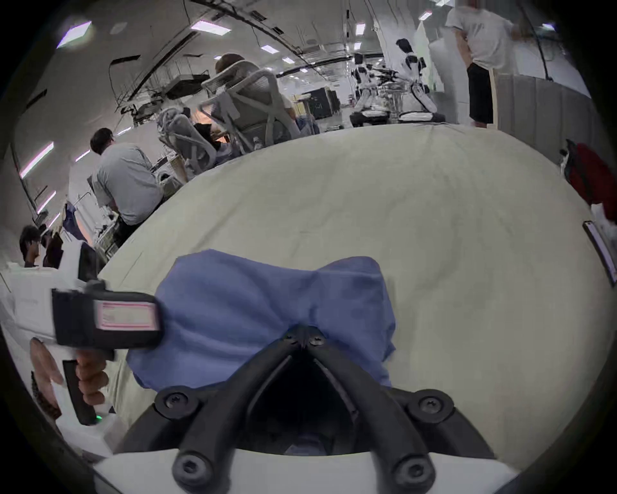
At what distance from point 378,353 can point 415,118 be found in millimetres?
2878

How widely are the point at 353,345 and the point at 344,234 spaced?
133mm

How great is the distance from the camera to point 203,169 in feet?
4.532

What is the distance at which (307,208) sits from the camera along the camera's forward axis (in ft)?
0.929

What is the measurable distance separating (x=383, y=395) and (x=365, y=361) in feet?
0.189

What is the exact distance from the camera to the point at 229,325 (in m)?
0.141

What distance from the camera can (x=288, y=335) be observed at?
91 millimetres

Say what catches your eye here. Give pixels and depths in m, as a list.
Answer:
- shirt [266, 314]: 0.143 m

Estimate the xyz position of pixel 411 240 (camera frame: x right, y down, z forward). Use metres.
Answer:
(0.112, -0.008, 0.178)

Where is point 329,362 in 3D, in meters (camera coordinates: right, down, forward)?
(0.009, 0.050, 0.068)

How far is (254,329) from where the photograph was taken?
138 millimetres

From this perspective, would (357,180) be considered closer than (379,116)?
Yes

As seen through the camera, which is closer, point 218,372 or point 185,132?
point 218,372

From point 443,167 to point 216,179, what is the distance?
2.634ft

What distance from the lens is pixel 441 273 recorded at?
0.140m

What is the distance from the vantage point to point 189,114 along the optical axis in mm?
1019

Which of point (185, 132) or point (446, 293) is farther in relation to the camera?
point (185, 132)

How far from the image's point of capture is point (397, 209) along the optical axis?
0.221 metres
